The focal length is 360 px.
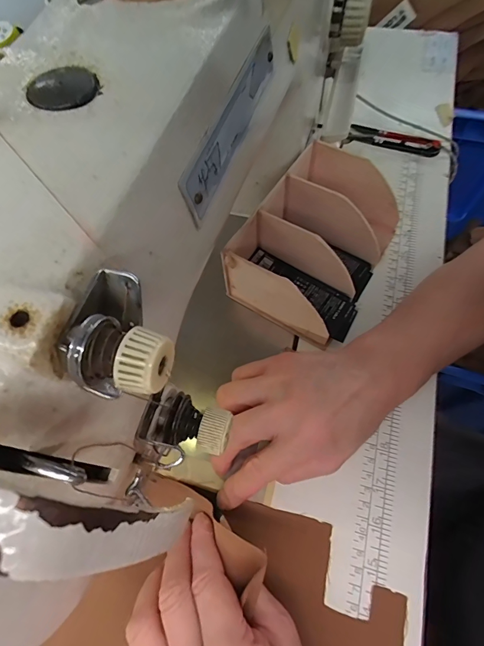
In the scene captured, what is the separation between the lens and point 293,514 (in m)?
0.254

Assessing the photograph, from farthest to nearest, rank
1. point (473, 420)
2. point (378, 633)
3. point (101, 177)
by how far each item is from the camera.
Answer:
point (473, 420) → point (378, 633) → point (101, 177)

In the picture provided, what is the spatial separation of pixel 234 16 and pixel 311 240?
163 millimetres

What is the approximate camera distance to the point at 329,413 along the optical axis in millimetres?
227

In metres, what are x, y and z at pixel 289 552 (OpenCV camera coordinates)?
(0.032, 0.156, 0.245)

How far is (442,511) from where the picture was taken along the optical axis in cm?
36.4

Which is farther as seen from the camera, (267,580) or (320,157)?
(320,157)

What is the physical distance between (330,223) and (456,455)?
0.980ft

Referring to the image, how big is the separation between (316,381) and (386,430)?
0.081m

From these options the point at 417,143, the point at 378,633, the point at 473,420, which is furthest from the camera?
the point at 473,420

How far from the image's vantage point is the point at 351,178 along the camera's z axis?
1.088ft

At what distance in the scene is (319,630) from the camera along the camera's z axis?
0.744 ft

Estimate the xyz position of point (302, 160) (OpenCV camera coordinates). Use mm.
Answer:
(58, -155, 344)

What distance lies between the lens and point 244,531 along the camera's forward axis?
24.9 centimetres

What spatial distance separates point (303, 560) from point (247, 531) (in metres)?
0.041

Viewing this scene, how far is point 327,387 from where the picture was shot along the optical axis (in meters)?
0.237

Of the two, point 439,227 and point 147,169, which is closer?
point 147,169

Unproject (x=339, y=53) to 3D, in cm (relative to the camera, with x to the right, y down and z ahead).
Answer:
(9.8, -26.9, 36.0)

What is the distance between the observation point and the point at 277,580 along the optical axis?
0.784 ft

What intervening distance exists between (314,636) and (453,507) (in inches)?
8.57

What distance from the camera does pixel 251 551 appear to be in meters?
0.208

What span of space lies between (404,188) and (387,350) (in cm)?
21.9

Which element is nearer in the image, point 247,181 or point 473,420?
point 247,181
